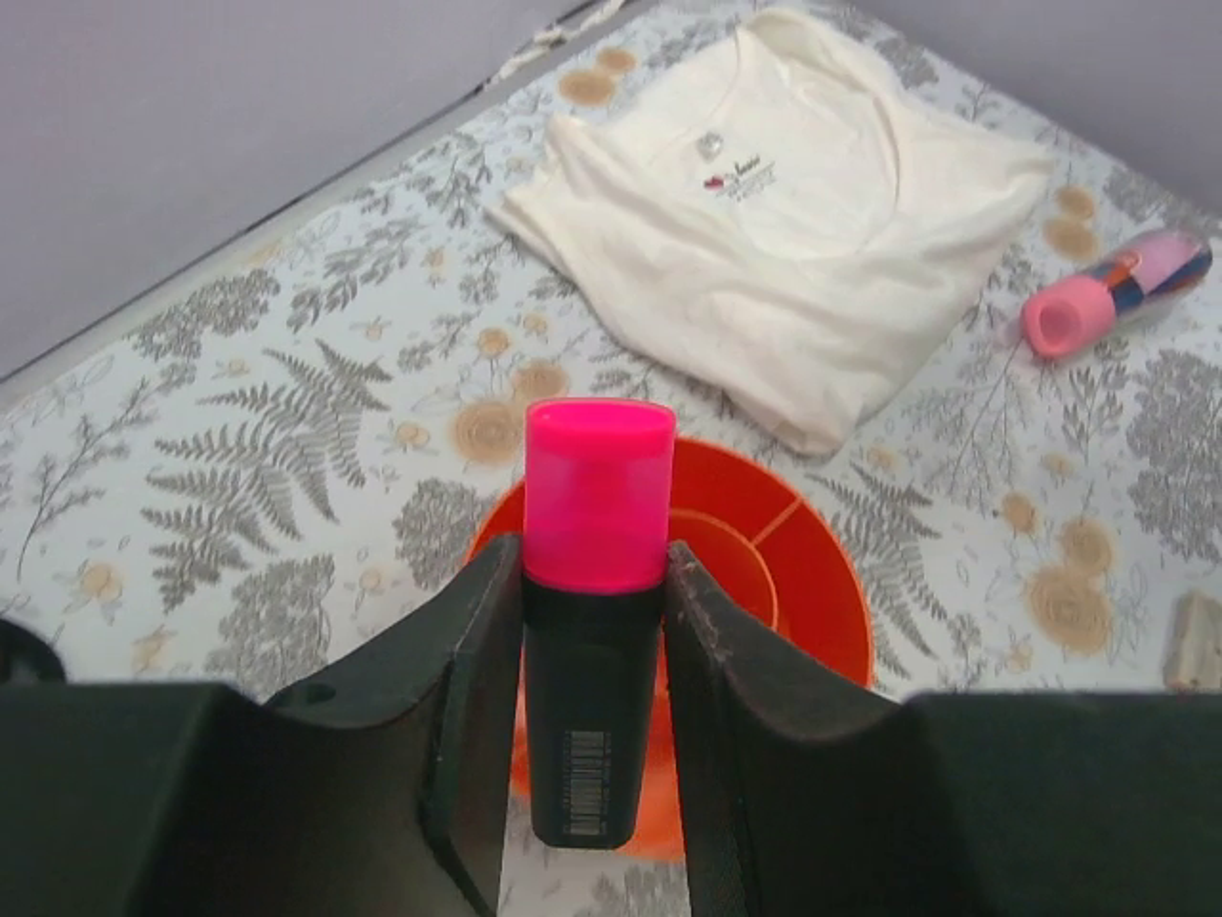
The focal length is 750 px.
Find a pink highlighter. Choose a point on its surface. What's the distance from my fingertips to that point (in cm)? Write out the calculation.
Where the fingertips would meet: at (589, 556), depth: about 14.9 cm
Pink highlighter: at (1072, 314), depth: about 43.2 cm
Forward = object depth - fingertip depth = 43.2 - 14.9 = 28.3 cm
Right of the fingertips: about 27.9 cm
Down from the fingertips: about -10.6 cm
Total distance = sqrt(forward^2 + right^2 + down^2) = sqrt(28.3^2 + 27.9^2 + (-10.6)^2) = 41.1 cm
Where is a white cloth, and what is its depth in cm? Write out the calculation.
Position in the image: (799, 266)
Opposite edges: (624, 114), (953, 323)
Apparent size = sqrt((953 - 624)^2 + (323 - 114)^2) = 390 px
Physical size: about 24.6 cm
Depth = focal length * physical size / apparent size = 750 * 24.6 / 390 = 47.3 cm
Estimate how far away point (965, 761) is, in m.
0.032
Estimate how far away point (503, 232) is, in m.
0.460
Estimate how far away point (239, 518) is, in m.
0.357
